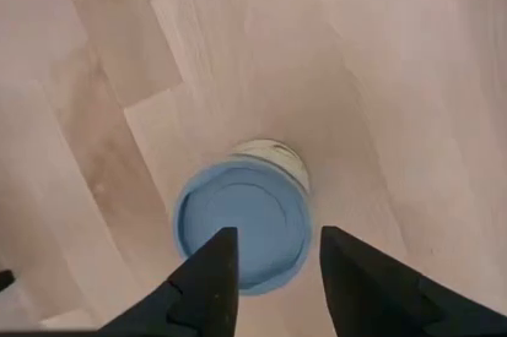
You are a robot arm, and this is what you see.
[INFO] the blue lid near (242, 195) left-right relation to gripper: Left
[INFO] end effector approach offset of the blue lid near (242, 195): 2.9 inches
